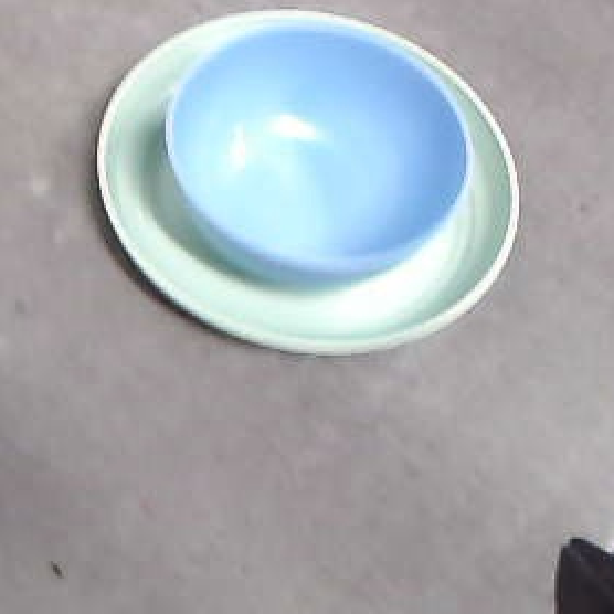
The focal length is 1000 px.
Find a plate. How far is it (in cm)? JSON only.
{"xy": [411, 299], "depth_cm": 47.2}
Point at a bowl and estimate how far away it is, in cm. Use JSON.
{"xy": [314, 138], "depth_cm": 49.7}
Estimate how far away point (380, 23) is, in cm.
56.3
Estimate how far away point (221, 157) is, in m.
0.488
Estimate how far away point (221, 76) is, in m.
0.468
